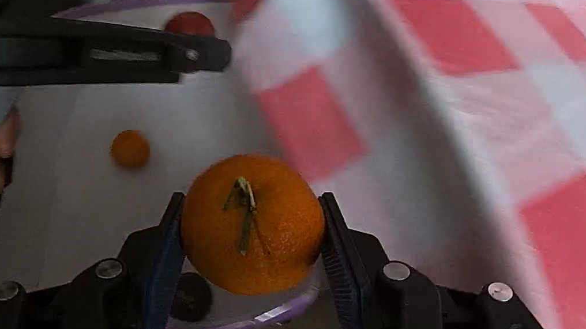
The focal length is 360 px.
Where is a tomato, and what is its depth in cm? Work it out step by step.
Location: (188, 23)
Opposite edges: (167, 22), (213, 24)
Apparent size = √((213 - 167)² + (24 - 22)²) = 46 px
Real size ≈ 2.9 cm
Depth = focal length · real size / apparent size = 360 · 2.9 / 46 = 22.7 cm
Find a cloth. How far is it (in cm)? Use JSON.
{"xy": [477, 80], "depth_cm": 12.8}
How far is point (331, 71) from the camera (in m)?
0.169
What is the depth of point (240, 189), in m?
0.095
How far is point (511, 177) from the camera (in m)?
0.100
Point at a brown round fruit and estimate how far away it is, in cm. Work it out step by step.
Location: (131, 147)
Opposite edges: (111, 145), (150, 153)
Apparent size = √((150 - 111)² + (153 - 145)²) = 40 px
Real size ≈ 4.0 cm
Depth = focal length · real size / apparent size = 360 · 4.0 / 40 = 36.0 cm
